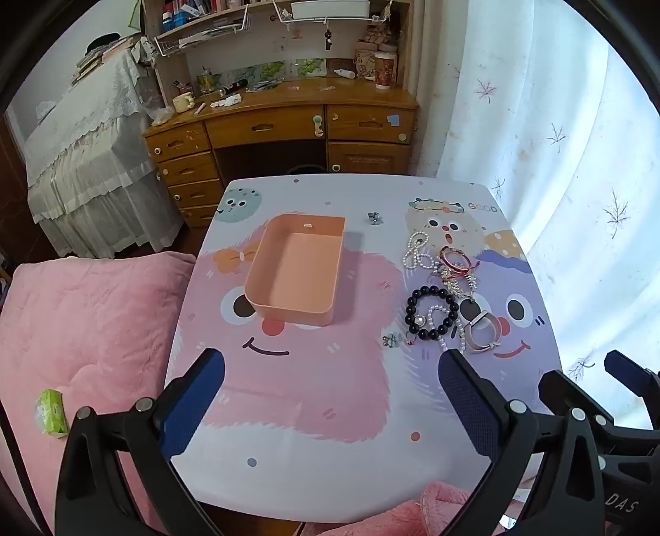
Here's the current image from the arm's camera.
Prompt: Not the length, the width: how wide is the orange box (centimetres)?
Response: About 13.6 cm.

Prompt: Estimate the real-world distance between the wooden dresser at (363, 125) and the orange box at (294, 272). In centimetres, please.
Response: The distance is about 72.7 cm.

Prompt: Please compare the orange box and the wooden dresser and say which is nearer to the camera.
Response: The orange box is the nearer one.

